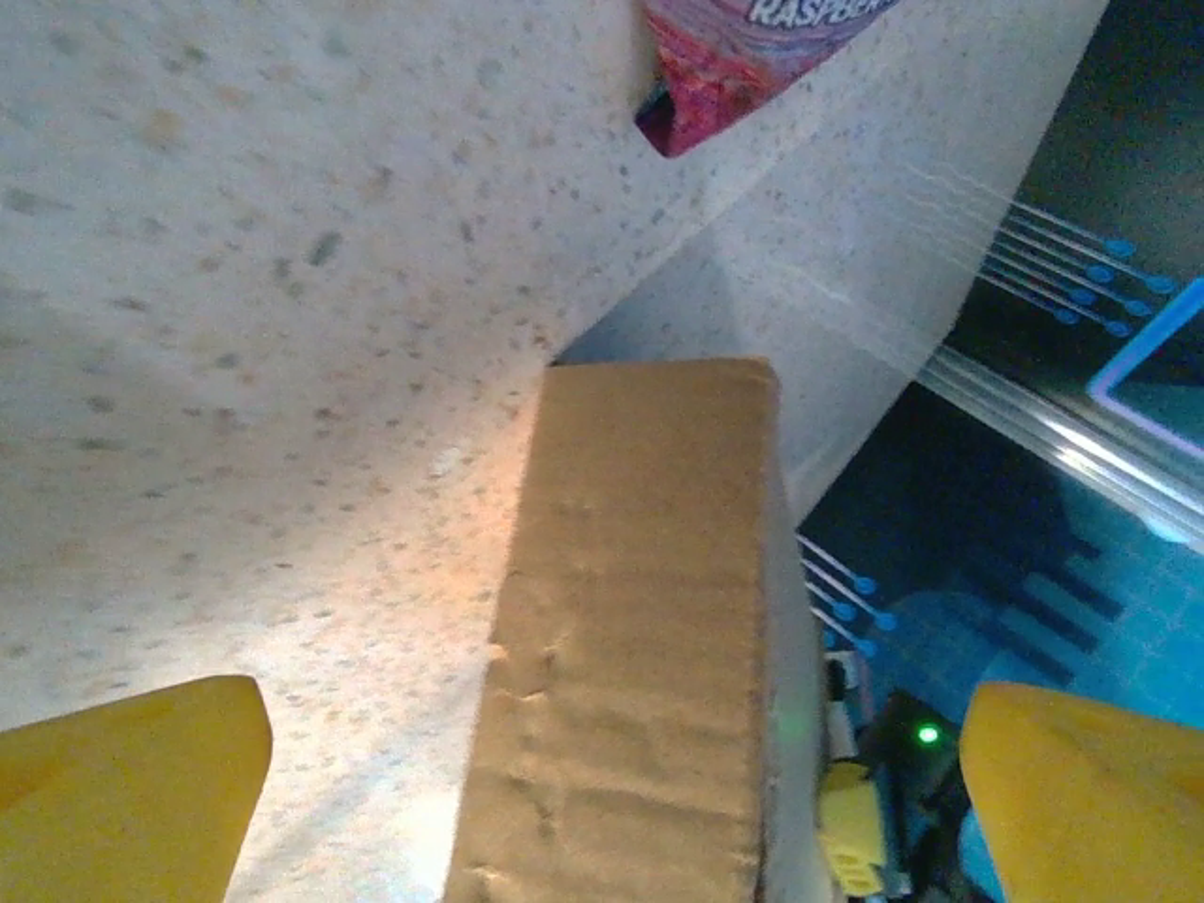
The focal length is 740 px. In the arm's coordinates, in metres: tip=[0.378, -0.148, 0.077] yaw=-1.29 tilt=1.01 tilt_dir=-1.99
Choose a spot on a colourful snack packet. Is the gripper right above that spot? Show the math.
Colourful snack packet: at (728, 55)
Going straight down, the gripper lands at: (292, 436)
Error right in the image ~ 0.084 m
Error up in the image ~ 0.029 m
Image right, in the arm's axes = (cos(yaw), sin(yaw)) = (cos(-1.29), sin(-1.29)) = (0.277, -0.961)
Image up, in the arm's axes = (-sin(yaw), cos(yaw)) = (0.961, 0.277)
Move = error right * image right + error up * image up = 0.084 * (0.277, -0.961) + 0.029 * (0.961, 0.277) = (0.051, -0.073) m
Target = tip + move = (0.378, -0.148) + (0.051, -0.073) = (0.429, -0.221) m
Distance to move = sqrt(0.051**2 + (-0.073)**2) = 0.089 m
Lined up (within 0.02 m)? 0.089 >= 0.02, so no
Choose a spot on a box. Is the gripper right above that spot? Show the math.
Box: at (646, 760)
Going straight down, the gripper lands at: (292, 436)
Error right in the image ~ 0.002 m
Error up in the image ~ -0.028 m
Image right, in the arm's axes = (cos(yaw), sin(yaw)) = (cos(-1.29), sin(-1.29)) = (0.277, -0.961)
Image up, in the arm's axes = (-sin(yaw), cos(yaw)) = (0.961, 0.277)
Move = error right * image right + error up * image up = 0.002 * (0.277, -0.961) + (-0.028) * (0.961, 0.277) = (-0.026, -0.010) m
Target = tip + move = (0.378, -0.148) + (-0.026, -0.010) = (0.352, -0.158) m
Distance to move = sqrt((-0.026)**2 + (-0.010)**2) = 0.028 m
Lined up (within 0.02 m)? 0.028 >= 0.02, so no
